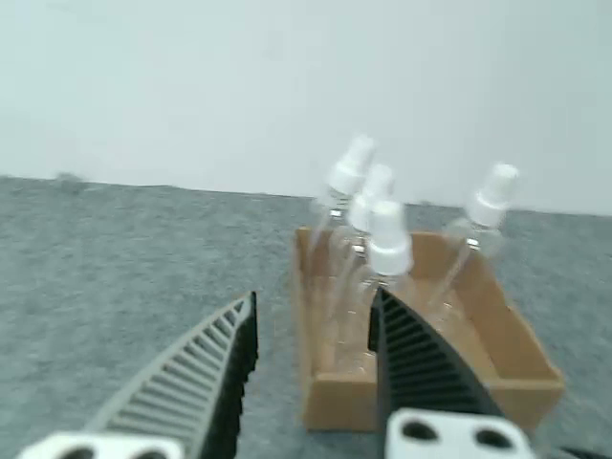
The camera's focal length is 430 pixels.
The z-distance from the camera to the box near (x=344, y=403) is 26.6 cm.
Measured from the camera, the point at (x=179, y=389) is 8.7 cm away.
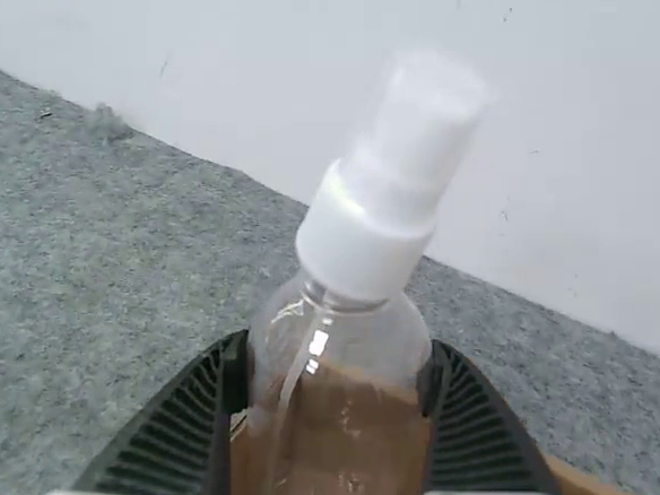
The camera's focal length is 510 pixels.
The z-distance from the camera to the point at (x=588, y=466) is 19.1 cm.
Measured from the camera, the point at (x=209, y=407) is 10.1 cm away.
